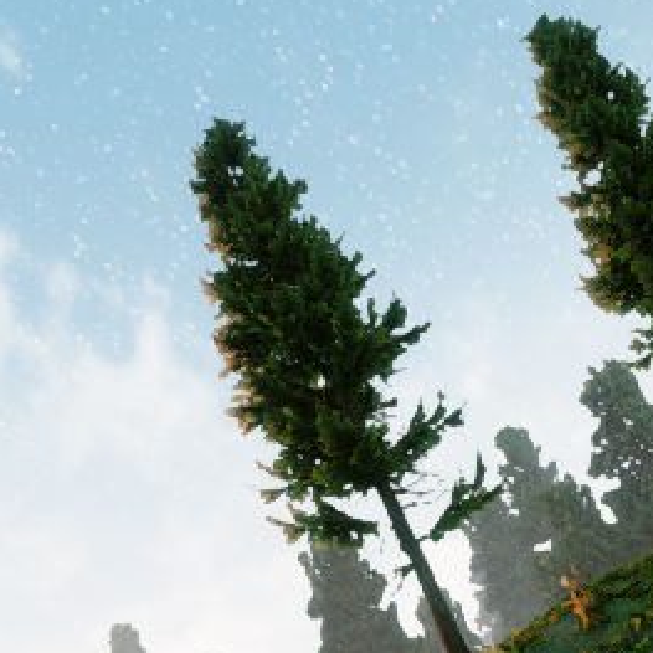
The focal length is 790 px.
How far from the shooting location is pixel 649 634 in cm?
1049

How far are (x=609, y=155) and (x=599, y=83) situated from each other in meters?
2.44

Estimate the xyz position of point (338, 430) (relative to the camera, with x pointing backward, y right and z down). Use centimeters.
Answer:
(-1621, 33, 220)

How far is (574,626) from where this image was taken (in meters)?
12.2

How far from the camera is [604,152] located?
901 inches

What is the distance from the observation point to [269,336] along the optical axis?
1978 cm

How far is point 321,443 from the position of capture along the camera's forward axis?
16.7 m

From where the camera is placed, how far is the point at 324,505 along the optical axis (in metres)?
17.9

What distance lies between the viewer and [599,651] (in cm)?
1085

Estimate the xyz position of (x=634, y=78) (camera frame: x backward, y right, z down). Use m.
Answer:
(-23.40, 9.00, -6.99)

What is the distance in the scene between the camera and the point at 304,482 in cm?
1852

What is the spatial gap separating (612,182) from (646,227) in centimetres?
197

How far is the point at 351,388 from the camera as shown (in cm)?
1896

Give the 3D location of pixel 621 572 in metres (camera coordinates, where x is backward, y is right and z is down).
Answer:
(-13.61, 5.49, 4.54)
